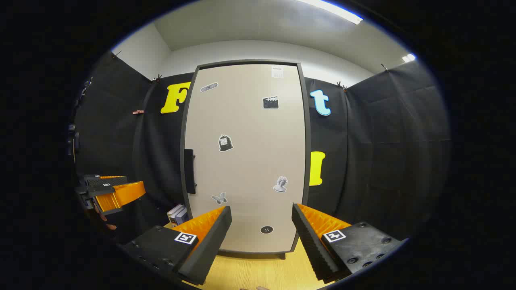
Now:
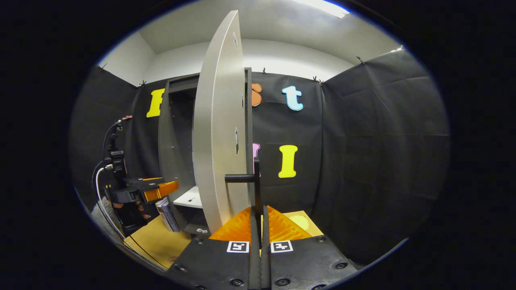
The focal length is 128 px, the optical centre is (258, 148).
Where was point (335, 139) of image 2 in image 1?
[361, 146]
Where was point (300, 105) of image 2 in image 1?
[328, 110]
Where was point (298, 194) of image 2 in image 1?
[321, 202]
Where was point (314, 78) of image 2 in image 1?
[338, 83]
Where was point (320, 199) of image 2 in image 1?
[342, 207]
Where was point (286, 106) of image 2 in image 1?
[315, 110]
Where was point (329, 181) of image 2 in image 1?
[353, 189]
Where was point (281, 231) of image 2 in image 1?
on the gripper
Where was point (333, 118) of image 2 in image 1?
[359, 124]
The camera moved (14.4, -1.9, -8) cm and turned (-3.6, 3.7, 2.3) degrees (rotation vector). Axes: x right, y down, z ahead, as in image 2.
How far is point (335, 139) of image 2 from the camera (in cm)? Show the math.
In image 1: (361, 146)
Lens distortion: too large to triangulate
Depth by eye ≈ 95.8 cm
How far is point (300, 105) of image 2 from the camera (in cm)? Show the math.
In image 1: (328, 110)
Lens distortion: too large to triangulate
Depth by eye ≈ 103.4 cm
